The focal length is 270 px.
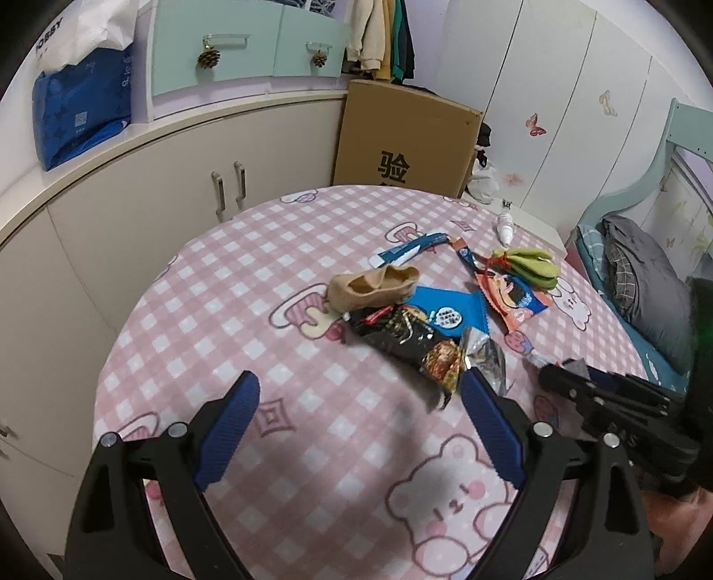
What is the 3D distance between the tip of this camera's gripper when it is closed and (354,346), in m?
0.046

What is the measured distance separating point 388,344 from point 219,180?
52.1cm

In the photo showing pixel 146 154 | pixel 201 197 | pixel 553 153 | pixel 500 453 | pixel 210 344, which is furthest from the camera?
pixel 553 153

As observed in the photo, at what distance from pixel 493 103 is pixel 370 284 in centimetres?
149.4

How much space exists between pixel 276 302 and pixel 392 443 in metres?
0.122

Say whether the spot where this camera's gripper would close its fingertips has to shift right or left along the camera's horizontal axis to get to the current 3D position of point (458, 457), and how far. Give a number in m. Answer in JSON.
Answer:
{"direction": "right", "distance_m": 0.059}

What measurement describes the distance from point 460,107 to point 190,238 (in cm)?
80.1

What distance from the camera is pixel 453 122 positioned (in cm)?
66.0

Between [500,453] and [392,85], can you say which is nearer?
[500,453]

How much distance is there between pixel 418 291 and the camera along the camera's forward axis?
0.213 meters

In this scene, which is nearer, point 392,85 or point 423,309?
point 423,309

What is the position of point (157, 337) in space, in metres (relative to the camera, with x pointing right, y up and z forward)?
(-0.137, -0.027, 0.149)

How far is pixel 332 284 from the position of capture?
7.00 inches

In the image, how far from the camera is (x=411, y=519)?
0.106 m

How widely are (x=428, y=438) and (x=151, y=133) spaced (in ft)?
1.770

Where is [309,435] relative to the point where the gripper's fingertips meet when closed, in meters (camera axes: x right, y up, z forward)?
(-0.026, -0.039, 0.002)

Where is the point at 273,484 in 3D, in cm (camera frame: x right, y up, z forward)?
(-4.3, -9.4, 11.0)

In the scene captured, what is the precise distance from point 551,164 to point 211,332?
1653 millimetres

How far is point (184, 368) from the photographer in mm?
141

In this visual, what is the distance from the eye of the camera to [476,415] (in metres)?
0.094

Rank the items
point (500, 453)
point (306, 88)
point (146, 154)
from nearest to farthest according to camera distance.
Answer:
point (500, 453)
point (146, 154)
point (306, 88)

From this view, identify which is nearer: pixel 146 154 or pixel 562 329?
pixel 562 329

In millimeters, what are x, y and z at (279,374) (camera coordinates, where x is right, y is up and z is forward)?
(-47, -45, 154)

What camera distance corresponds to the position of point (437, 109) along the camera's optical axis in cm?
65.2

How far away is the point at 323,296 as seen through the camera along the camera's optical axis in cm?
20.2

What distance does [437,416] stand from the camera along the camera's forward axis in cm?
15.1

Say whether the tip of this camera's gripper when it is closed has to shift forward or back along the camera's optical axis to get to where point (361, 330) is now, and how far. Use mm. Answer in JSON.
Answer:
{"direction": "forward", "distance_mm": 40}
